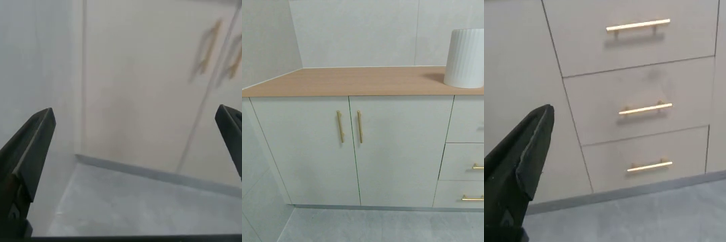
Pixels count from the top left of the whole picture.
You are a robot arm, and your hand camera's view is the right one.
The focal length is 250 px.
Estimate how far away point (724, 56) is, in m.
0.67
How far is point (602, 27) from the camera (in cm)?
58.0
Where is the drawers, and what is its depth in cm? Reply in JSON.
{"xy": [643, 94], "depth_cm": 68.4}
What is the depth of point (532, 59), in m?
0.59
